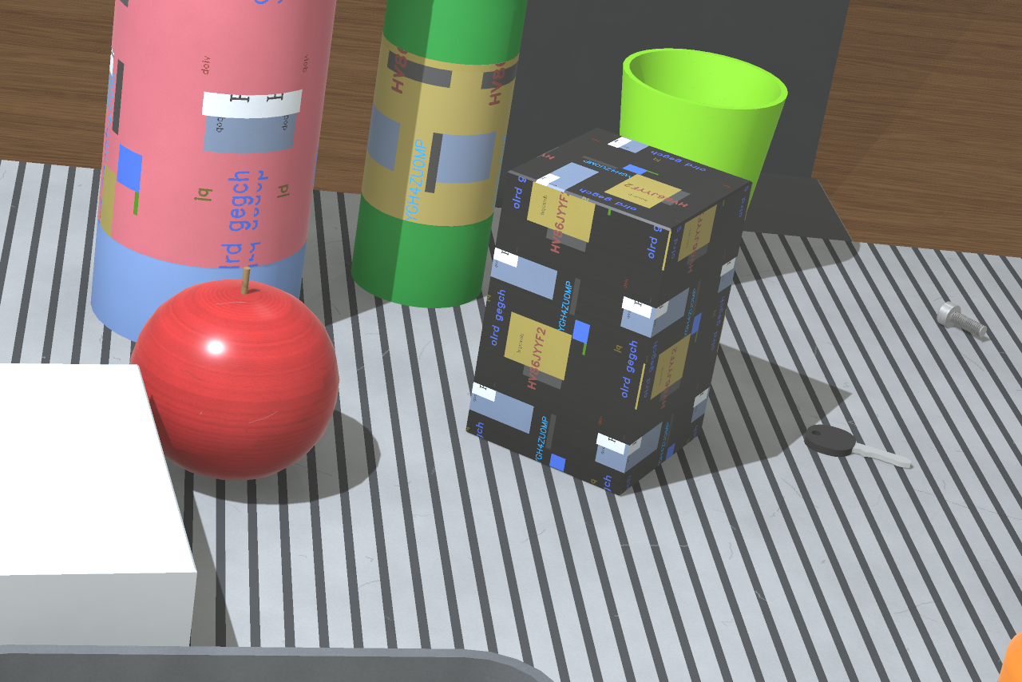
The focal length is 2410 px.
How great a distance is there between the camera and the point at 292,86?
959 mm

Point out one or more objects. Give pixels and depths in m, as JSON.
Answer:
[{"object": "bolt", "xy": [954, 317], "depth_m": 1.132}]

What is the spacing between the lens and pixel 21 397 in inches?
32.68

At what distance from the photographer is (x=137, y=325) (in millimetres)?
995

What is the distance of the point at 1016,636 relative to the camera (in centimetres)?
72.6

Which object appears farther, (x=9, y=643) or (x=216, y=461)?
(x=216, y=461)

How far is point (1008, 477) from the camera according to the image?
3.304 ft

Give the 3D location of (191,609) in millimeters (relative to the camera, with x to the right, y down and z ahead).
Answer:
(-100, 84, 754)

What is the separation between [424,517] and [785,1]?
90.96 inches

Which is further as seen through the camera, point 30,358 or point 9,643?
point 30,358

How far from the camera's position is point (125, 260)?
38.89 inches

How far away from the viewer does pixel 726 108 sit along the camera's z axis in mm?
1078

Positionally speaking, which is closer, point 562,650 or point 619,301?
point 562,650

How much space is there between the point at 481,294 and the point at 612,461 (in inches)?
6.94

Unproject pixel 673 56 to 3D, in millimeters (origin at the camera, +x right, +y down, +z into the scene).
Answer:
(77, -134, 1140)

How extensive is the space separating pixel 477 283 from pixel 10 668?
0.418 metres

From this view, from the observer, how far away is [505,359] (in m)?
0.950

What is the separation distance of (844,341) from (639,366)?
0.214 meters
